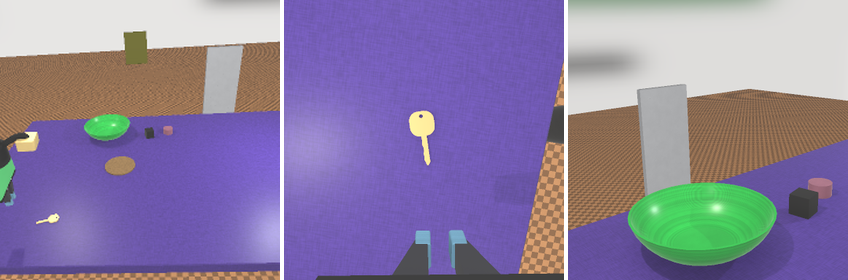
(1) In this photo, does the key at column 423, row 129 lie less than 100mm from the point the shot was taken from?
Solution: nope
(2) How far apart are the key at column 423, row 129 and the point at column 357, row 215 in real space, point to point? Answer in millimeters. Just the number.
Solution: 119
(3) What's the range from the camera to the point at column 458, row 212? Answer in millimeters. Just the number.
Solution: 238
